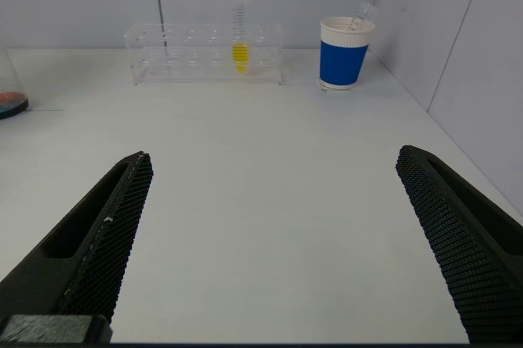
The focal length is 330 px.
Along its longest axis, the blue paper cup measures 11 centimetres.
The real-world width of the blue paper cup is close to 6 centimetres.
